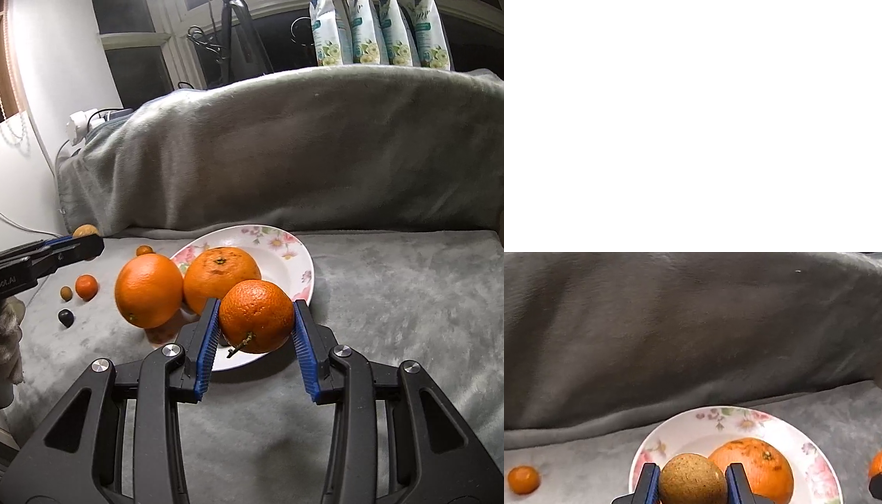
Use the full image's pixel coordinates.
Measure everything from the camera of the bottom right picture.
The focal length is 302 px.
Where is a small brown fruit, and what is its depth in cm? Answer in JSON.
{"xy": [693, 489], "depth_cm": 10.2}
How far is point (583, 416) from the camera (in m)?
0.288
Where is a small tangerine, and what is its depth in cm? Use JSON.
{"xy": [524, 479], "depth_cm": 21.5}
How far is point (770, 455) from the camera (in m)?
0.219
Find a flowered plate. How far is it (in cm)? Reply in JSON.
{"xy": [822, 475], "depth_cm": 25.1}
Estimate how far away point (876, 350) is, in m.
0.408
